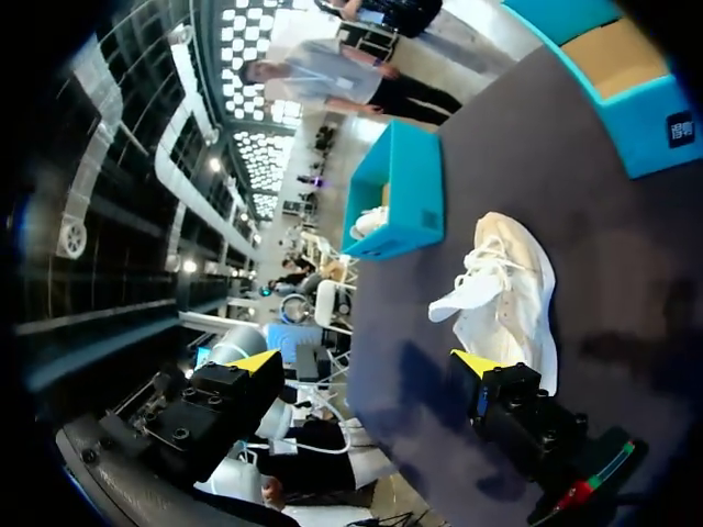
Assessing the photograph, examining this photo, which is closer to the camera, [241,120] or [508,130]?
[508,130]

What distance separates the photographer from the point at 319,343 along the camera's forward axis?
311.8 cm

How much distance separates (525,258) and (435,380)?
0.326 meters

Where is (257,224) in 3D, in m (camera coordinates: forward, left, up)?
(7.475, 3.900, 1.618)

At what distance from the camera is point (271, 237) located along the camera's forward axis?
7044mm

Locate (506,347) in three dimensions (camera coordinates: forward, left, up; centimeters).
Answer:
(24.3, -17.7, -9.8)

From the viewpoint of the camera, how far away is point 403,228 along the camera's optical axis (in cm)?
46.1

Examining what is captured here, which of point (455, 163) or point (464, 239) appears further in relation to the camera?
point (455, 163)

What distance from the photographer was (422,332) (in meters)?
0.524

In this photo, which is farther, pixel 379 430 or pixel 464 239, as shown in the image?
pixel 379 430

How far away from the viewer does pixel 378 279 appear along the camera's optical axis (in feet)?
2.665

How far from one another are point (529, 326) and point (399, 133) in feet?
1.616

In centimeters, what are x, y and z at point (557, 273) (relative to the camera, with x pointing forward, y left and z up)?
(23.4, -25.7, -0.5)

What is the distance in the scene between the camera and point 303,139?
21.522ft

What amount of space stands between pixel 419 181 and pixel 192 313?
24.640ft

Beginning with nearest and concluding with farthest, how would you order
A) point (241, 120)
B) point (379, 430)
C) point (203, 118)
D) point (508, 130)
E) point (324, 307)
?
point (508, 130)
point (379, 430)
point (324, 307)
point (203, 118)
point (241, 120)

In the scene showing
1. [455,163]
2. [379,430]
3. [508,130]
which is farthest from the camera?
[379,430]

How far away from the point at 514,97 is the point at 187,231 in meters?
7.481

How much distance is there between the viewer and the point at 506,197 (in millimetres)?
330

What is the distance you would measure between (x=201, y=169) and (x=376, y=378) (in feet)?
25.164

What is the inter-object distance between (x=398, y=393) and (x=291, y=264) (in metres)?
3.996

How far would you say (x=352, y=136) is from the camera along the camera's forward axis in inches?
184.82

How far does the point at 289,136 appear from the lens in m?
6.586
